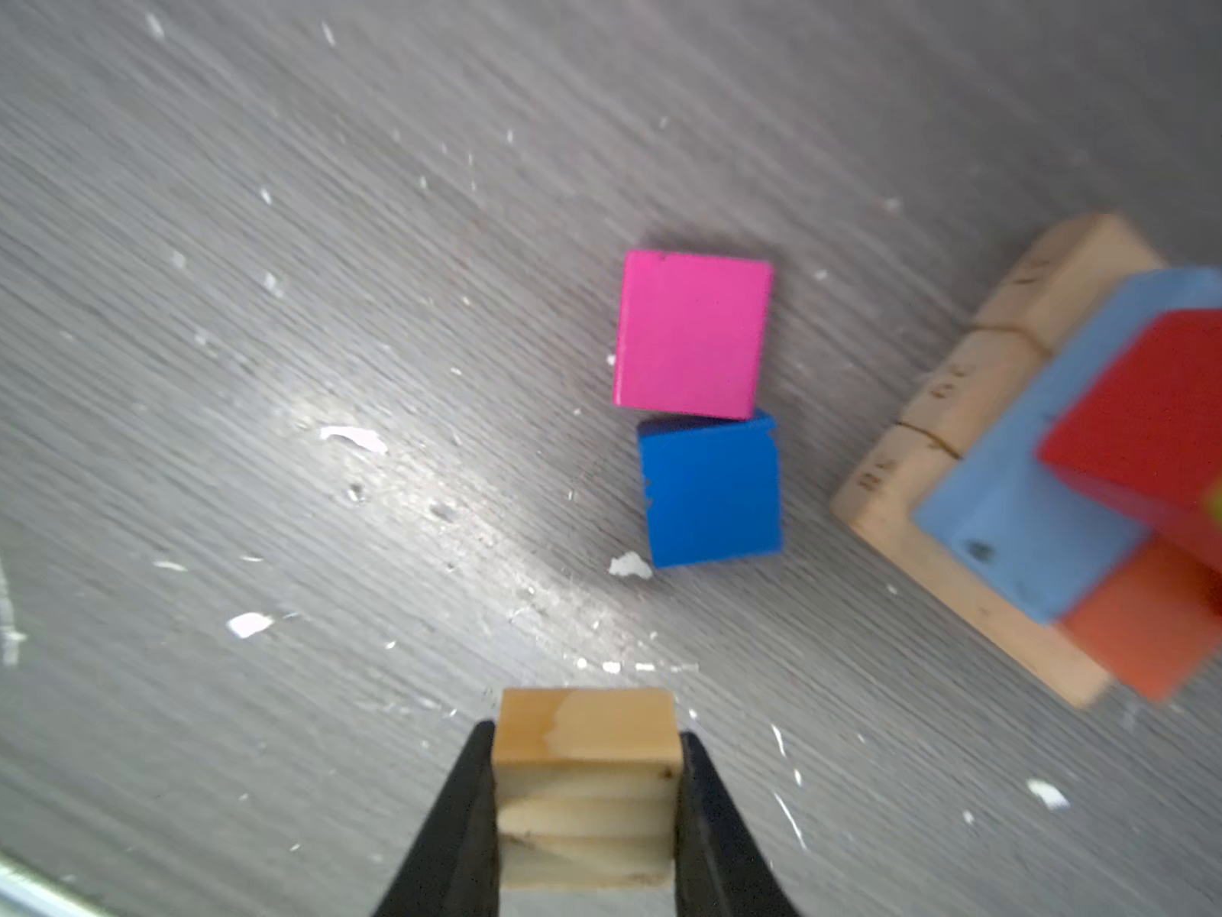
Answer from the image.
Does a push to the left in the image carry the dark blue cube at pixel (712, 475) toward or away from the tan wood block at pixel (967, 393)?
away from
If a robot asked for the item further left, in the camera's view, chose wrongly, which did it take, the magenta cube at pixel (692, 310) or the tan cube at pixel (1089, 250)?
the tan cube
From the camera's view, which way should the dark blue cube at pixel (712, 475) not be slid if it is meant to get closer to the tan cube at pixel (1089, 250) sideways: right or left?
left
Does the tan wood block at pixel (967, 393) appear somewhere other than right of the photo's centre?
no
